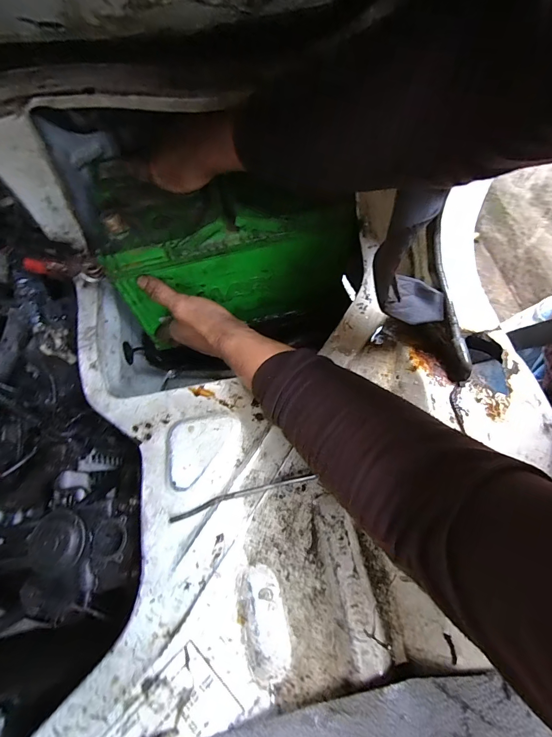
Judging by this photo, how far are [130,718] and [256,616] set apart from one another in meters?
0.122

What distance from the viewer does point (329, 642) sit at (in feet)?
1.029

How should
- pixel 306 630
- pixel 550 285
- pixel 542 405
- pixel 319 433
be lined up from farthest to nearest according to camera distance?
1. pixel 550 285
2. pixel 542 405
3. pixel 306 630
4. pixel 319 433

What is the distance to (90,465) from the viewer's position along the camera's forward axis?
549 mm

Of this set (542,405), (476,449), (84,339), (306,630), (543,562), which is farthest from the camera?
(84,339)

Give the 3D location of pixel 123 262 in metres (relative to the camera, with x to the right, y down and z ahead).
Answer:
(-0.167, -0.116, 0.391)

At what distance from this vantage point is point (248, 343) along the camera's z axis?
0.373 meters

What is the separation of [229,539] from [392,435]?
0.638 feet

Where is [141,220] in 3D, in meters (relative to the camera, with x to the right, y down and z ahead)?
(-0.151, -0.166, 0.398)

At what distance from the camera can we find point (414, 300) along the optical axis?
0.370m

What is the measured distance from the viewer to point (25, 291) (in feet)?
1.284

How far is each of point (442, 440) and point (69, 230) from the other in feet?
1.497

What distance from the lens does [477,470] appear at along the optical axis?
0.220m

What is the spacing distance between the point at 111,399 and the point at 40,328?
11.0 centimetres

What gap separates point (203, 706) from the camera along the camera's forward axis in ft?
0.953

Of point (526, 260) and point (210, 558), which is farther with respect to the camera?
point (526, 260)

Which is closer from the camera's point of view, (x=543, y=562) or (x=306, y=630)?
(x=543, y=562)

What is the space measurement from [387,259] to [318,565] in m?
0.302

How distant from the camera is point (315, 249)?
1.476 ft

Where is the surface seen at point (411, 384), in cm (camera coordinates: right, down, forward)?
(14.6, 1.7, 38.3)

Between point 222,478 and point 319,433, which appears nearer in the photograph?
point 319,433

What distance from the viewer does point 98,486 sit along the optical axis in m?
0.539

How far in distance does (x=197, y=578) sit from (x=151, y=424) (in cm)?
16.4
